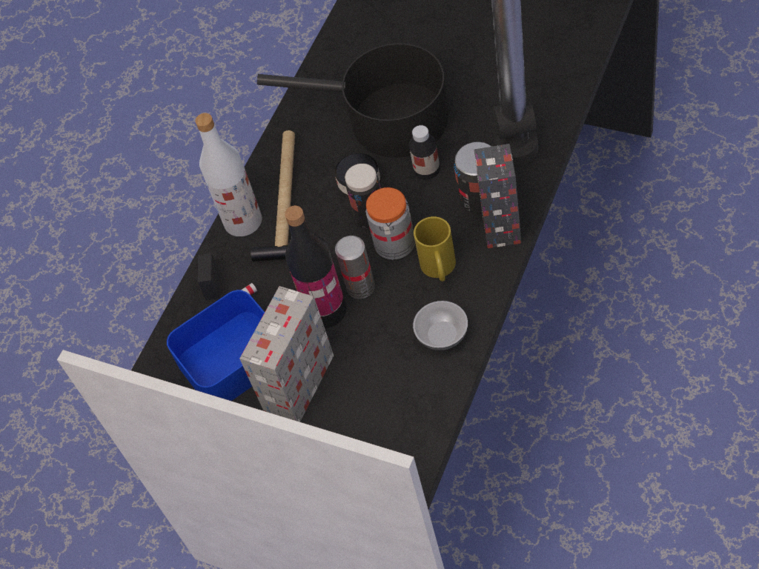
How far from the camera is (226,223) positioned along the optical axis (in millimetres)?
2475

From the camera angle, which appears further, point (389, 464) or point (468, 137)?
point (468, 137)

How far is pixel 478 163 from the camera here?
2255mm

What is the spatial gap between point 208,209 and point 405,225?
118.6cm

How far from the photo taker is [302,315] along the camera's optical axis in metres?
2.14

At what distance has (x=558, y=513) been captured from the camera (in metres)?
2.81

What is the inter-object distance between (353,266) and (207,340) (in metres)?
0.31

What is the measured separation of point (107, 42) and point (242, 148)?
2.058ft

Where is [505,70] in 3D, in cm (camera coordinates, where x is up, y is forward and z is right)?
(37.9, 228.5, 22.2)

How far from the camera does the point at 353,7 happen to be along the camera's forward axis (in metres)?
2.80

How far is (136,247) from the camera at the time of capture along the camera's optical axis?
3.38m

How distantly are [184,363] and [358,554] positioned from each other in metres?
0.48

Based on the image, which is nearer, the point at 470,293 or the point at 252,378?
the point at 252,378

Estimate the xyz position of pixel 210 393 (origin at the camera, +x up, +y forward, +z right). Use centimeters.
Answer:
(-19.0, 225.3, -29.5)

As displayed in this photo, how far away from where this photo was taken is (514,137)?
2449 millimetres

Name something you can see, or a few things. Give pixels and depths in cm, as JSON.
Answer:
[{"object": "jar", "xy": [361, 190], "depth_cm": 236.3}]

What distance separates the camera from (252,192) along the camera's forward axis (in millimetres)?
2447

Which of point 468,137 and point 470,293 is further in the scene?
point 468,137
